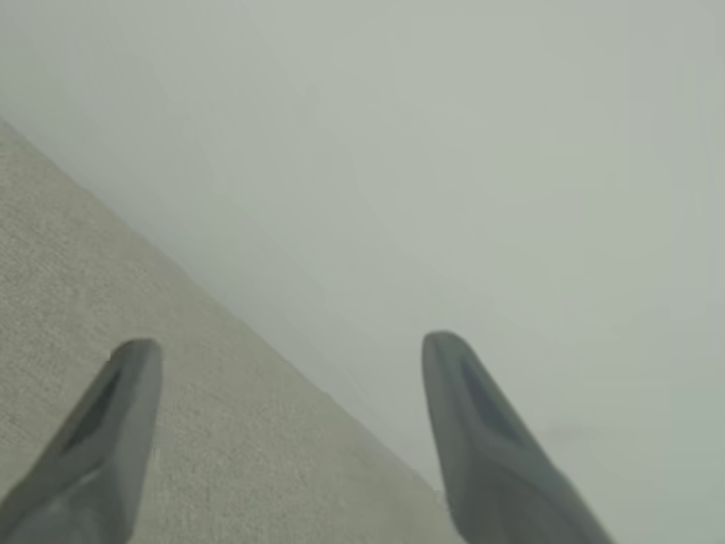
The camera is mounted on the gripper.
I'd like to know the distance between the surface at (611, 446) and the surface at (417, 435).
The distance is about 28.7 cm.
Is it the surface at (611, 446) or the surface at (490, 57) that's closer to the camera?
The nearer one is the surface at (490, 57).
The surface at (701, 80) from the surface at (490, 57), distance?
Around 21.5 cm.
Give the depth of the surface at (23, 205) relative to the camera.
About 34.4 cm.
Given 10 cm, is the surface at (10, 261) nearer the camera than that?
Nope.
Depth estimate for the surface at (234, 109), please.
Roughly 58.6 cm from the viewpoint.
